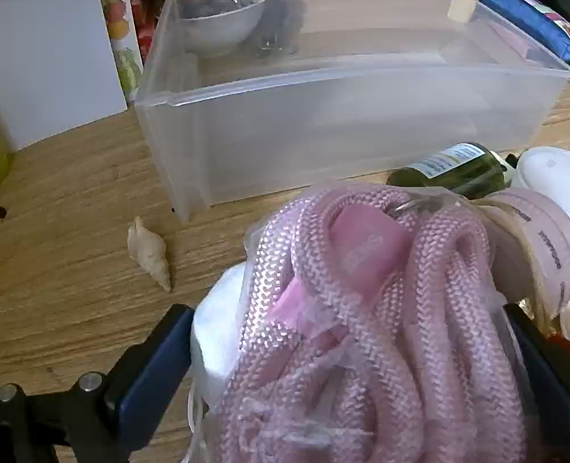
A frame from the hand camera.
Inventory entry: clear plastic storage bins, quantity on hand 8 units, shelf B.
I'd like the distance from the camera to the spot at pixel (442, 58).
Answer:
~28.9 centimeters.
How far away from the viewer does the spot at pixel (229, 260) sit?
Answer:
~17.2 centimeters.
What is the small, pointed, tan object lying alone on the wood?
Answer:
A spiral seashell.
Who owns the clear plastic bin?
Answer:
Can't tell from the photo.
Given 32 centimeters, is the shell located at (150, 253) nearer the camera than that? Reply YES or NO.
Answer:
YES.
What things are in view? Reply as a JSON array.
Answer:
["clear plastic bin", "bowl", "seashell", "pink textured item in clear plastic", "dark green bottle", "white round container", "wooden surface", "black gripper fingers"]
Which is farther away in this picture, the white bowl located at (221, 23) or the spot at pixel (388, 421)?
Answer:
The white bowl located at (221, 23).
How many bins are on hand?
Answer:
There are 8 units on hand.
